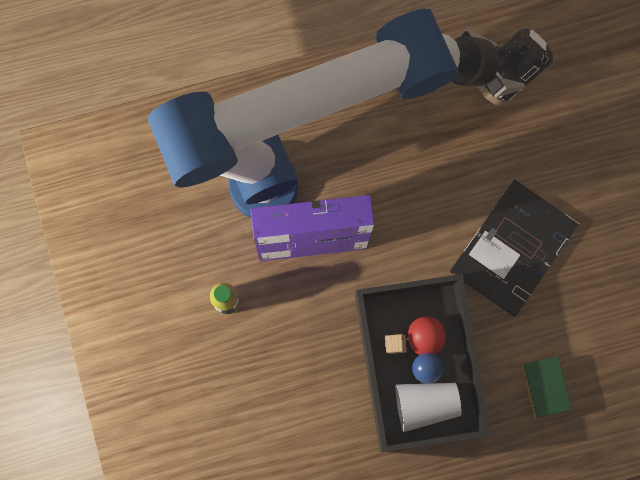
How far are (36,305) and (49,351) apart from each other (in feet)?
0.410

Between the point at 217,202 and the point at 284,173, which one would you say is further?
the point at 217,202

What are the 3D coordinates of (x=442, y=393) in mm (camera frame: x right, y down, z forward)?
(224, 280, 2094)

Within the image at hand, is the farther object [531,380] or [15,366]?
[15,366]

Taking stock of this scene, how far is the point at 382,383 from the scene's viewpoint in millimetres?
2171

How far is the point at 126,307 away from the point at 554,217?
842 millimetres

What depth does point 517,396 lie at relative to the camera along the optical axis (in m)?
2.173

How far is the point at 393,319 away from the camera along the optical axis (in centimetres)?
219.2

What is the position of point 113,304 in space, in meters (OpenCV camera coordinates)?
(-0.395, 0.123, 2.192)

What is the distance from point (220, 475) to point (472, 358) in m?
0.518

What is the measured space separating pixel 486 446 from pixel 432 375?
0.191 metres

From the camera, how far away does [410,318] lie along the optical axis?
7.193 feet

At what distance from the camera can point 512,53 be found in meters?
2.063

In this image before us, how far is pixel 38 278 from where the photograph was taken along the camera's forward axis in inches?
117.42

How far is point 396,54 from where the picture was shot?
1806 mm

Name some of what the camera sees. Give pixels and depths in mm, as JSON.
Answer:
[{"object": "jar", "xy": [520, 61], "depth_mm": 2059}, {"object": "cup", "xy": [426, 404], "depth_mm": 2084}]

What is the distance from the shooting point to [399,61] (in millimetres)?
1805

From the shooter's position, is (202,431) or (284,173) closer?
(284,173)
